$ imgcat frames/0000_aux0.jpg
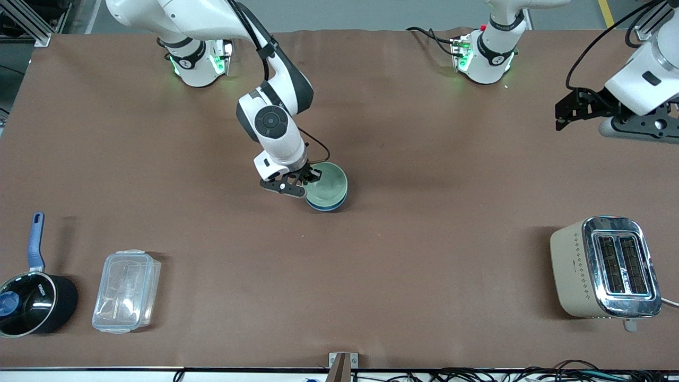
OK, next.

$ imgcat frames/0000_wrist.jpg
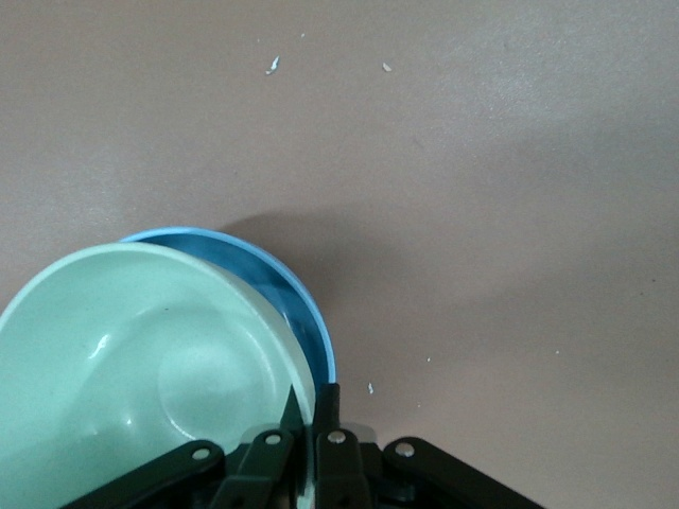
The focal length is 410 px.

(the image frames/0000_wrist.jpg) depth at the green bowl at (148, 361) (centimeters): 18.4
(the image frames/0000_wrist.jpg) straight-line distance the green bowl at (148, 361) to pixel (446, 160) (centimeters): 17.2
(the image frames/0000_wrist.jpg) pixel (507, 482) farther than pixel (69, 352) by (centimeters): 7.5
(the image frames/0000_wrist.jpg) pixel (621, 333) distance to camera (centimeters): 22.1
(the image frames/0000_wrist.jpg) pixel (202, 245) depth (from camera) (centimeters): 18.3
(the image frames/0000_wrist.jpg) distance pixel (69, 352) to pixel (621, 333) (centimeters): 26.8
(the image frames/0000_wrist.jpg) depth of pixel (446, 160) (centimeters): 21.1
